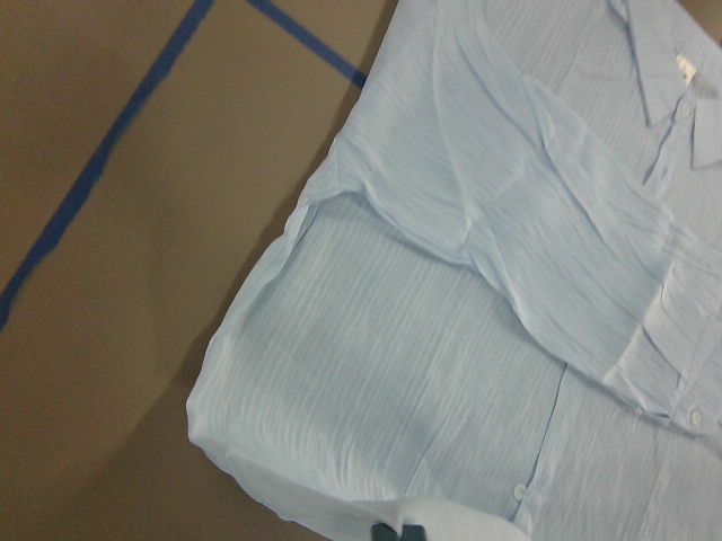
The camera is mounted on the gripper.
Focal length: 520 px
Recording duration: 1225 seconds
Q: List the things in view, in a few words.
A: Light blue shirt, blue tape lines, brown surface
Q: Given the shirt at [451, 338] and pixel [229, 391], return the one closer to the camera.
A: pixel [229, 391]
Q: i need the depth for pixel [553, 335]
Measure in cm. Digits only.
A: 42.0
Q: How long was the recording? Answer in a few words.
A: 1225 seconds
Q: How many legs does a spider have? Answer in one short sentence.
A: A spider has eight legs.
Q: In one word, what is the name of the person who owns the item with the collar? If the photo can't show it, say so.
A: Unknown
Q: the depth at pixel [300, 351]? Measure in cm. Digits only.
A: 34.0
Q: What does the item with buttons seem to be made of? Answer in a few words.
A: Thin, crinkled fabric
